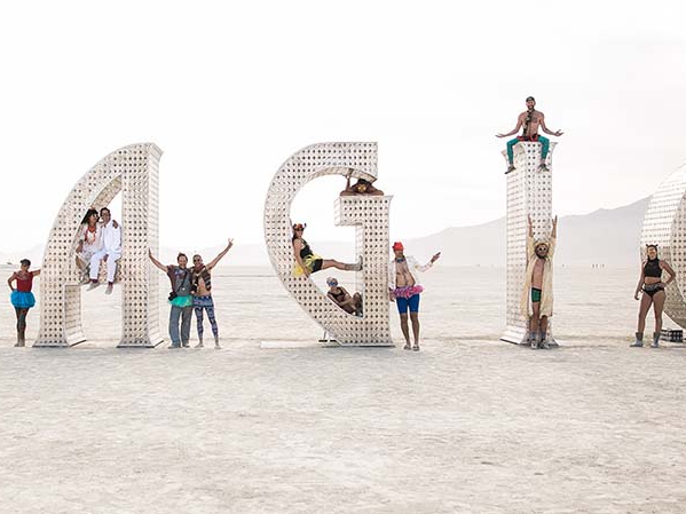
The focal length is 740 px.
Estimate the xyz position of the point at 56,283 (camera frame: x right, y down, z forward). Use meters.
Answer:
(-5.44, 0.50, 13.55)

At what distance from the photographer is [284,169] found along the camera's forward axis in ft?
45.7

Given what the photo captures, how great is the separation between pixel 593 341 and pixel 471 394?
6.82 meters

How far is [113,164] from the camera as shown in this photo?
13.7 metres

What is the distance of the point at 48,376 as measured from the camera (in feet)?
33.6

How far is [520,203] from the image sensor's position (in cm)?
1482

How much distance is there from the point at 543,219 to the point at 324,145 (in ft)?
14.3

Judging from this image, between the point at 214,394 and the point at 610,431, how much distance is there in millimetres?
4552

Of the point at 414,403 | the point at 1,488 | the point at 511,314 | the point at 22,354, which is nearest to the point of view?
the point at 1,488

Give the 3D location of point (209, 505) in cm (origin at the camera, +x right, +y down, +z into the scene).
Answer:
(-92, 172, 495)

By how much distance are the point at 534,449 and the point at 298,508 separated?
2636 millimetres

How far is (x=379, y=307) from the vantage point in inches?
552

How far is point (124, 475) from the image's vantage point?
5.60 meters

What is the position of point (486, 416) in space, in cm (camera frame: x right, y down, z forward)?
(153, 172, 804)

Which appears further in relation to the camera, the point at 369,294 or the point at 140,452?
the point at 369,294

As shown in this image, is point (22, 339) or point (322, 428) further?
point (22, 339)

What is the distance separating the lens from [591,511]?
5031 millimetres

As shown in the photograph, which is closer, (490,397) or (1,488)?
(1,488)

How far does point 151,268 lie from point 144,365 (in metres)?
2.83

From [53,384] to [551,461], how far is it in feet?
21.6

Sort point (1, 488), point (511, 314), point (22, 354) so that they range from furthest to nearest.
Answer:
point (511, 314) → point (22, 354) → point (1, 488)

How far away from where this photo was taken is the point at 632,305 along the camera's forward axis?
94.1ft

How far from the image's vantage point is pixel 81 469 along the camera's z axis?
5.72 meters
